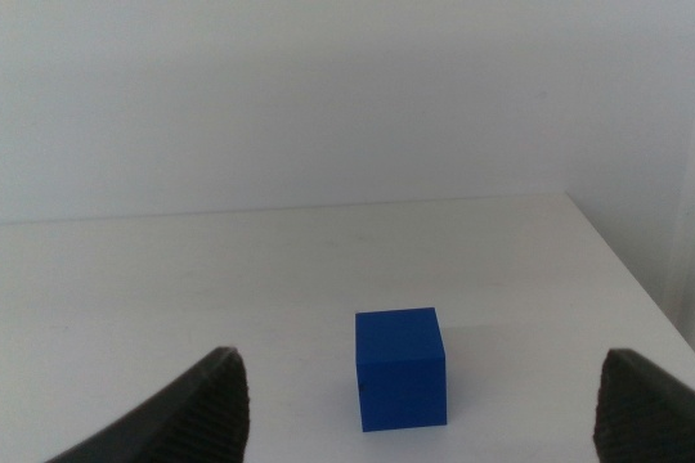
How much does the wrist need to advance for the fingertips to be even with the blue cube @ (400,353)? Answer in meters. Estimated 0.177 meters.
